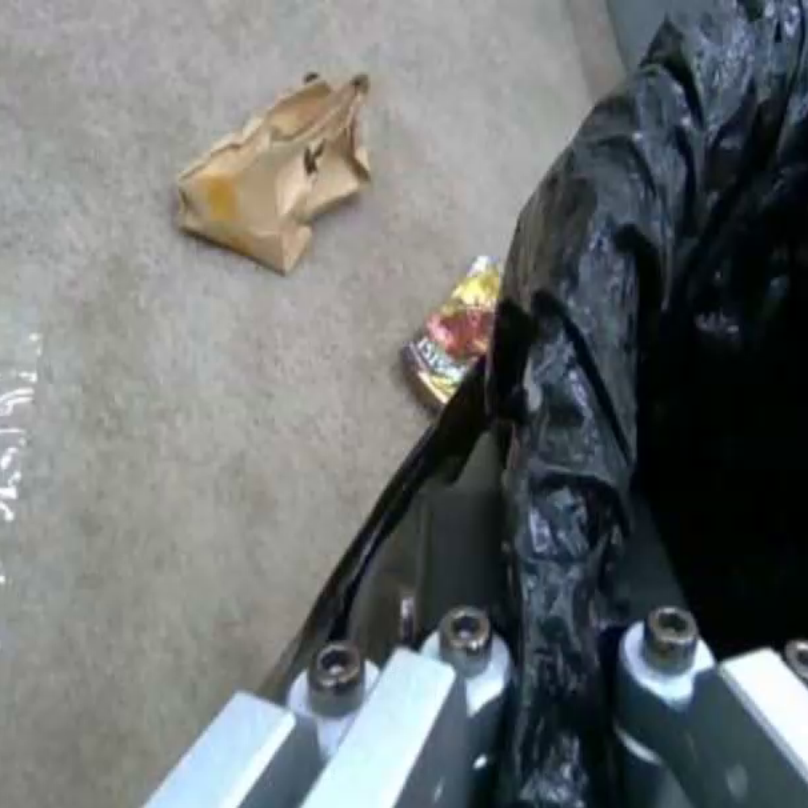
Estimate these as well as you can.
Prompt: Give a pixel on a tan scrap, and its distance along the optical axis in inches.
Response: (275, 172), 19.7 inches

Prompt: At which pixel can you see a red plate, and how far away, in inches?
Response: I can't tell, because I don't see any red plate.

